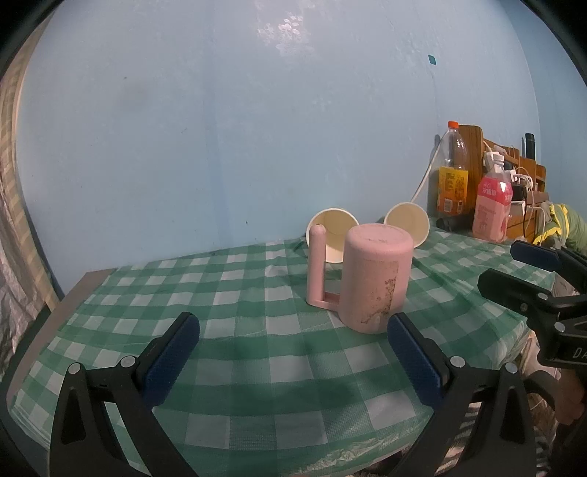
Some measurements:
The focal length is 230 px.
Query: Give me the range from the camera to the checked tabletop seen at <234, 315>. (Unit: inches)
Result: The checked tabletop seen at <234, 315> sits about 10 inches away.
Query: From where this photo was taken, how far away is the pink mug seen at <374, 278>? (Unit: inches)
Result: 7 inches.
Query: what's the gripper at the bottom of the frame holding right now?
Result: nothing, jaws are open
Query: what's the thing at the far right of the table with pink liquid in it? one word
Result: bottle
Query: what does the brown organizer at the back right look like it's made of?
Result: wood
